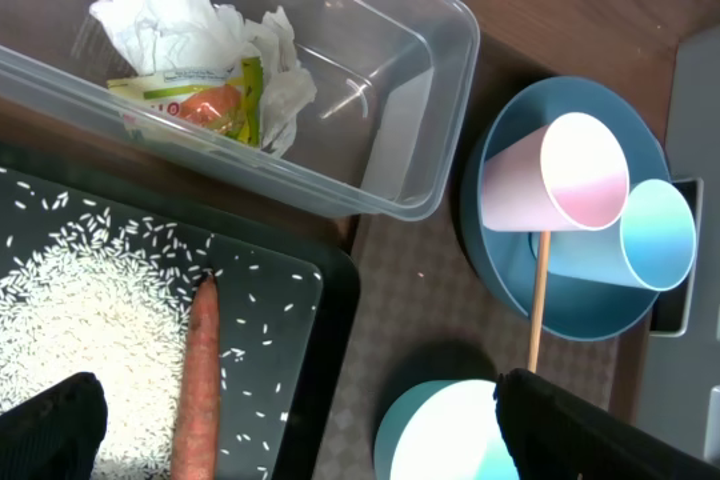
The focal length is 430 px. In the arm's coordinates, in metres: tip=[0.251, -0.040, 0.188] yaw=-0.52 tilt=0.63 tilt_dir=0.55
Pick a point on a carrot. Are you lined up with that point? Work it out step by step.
Carrot: at (195, 439)
Going straight down, the gripper lands at: (198, 318)
Offset right in the image ~ -0.001 m
Offset up in the image ~ -0.069 m
Image right, in the arm's axes = (cos(yaw), sin(yaw)) = (cos(-0.52), sin(-0.52)) = (0.868, -0.497)
Image up, in the arm's axes = (-sin(yaw), cos(yaw)) = (0.497, 0.868)
Move = offset right * image right + offset up * image up = -0.001 * (0.868, -0.497) + (-0.069) * (0.497, 0.868) = (-0.035, -0.059) m
Target = tip + move = (0.251, -0.040) + (-0.035, -0.059) = (0.216, -0.099) m
Distance to move = sqrt((-0.035)**2 + (-0.059)**2) = 0.069 m
Lined up (within 0.02 m)? 0.069 >= 0.02, so no
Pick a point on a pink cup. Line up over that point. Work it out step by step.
Pink cup: at (536, 175)
Going straight down, the gripper lands at: (198, 318)
Offset right in the image ~ 0.198 m
Offset up in the image ~ 0.090 m
Image right, in the arm's axes = (cos(yaw), sin(yaw)) = (cos(-0.52), sin(-0.52)) = (0.868, -0.497)
Image up, in the arm's axes = (-sin(yaw), cos(yaw)) = (0.497, 0.868)
Move = offset right * image right + offset up * image up = 0.198 * (0.868, -0.497) + 0.090 * (0.497, 0.868) = (0.217, -0.020) m
Target = tip + move = (0.251, -0.040) + (0.217, -0.020) = (0.468, -0.060) m
Distance to move = sqrt(0.217**2 + (-0.020)**2) = 0.218 m
Already lined up (within 0.02 m)? 0.218 >= 0.02, so no
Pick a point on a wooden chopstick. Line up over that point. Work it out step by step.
Wooden chopstick: at (544, 234)
Going straight down, the gripper lands at: (198, 318)
Offset right in the image ~ 0.223 m
Offset up in the image ~ 0.056 m
Image right, in the arm's axes = (cos(yaw), sin(yaw)) = (cos(-0.52), sin(-0.52)) = (0.868, -0.497)
Image up, in the arm's axes = (-sin(yaw), cos(yaw)) = (0.497, 0.868)
Move = offset right * image right + offset up * image up = 0.223 * (0.868, -0.497) + 0.056 * (0.497, 0.868) = (0.221, -0.062) m
Target = tip + move = (0.251, -0.040) + (0.221, -0.062) = (0.472, -0.102) m
Distance to move = sqrt(0.221**2 + (-0.062)**2) = 0.230 m
Already lined up (within 0.02 m)? 0.230 >= 0.02, so no
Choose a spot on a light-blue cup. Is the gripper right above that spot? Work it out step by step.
Light-blue cup: at (639, 251)
Going straight down, the gripper lands at: (198, 318)
Offset right in the image ~ 0.317 m
Offset up in the image ~ 0.047 m
Image right, in the arm's axes = (cos(yaw), sin(yaw)) = (cos(-0.52), sin(-0.52)) = (0.868, -0.497)
Image up, in the arm's axes = (-sin(yaw), cos(yaw)) = (0.497, 0.868)
Move = offset right * image right + offset up * image up = 0.317 * (0.868, -0.497) + 0.047 * (0.497, 0.868) = (0.299, -0.117) m
Target = tip + move = (0.251, -0.040) + (0.299, -0.117) = (0.550, -0.157) m
Distance to move = sqrt(0.299**2 + (-0.117)**2) = 0.321 m
Lined up (within 0.02 m)? 0.321 >= 0.02, so no
